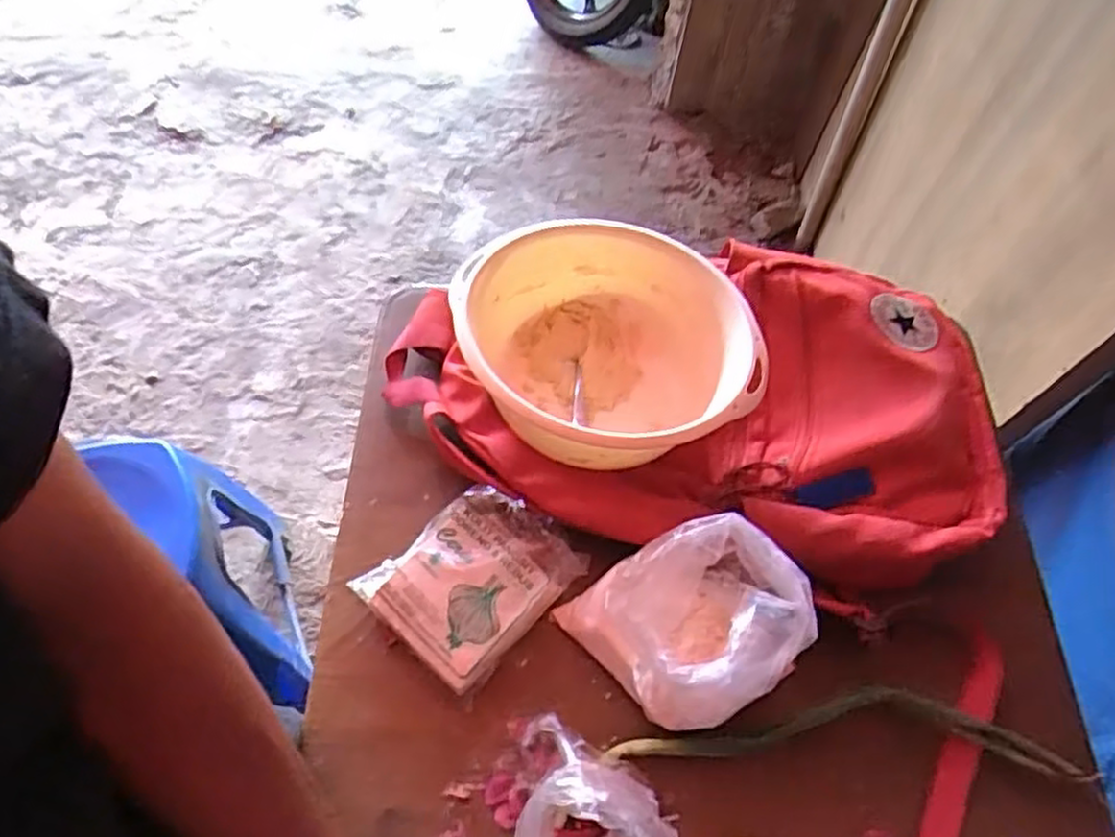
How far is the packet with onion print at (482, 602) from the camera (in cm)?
61.0
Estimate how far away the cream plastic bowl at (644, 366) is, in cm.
66.4
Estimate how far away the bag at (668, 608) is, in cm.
55.9
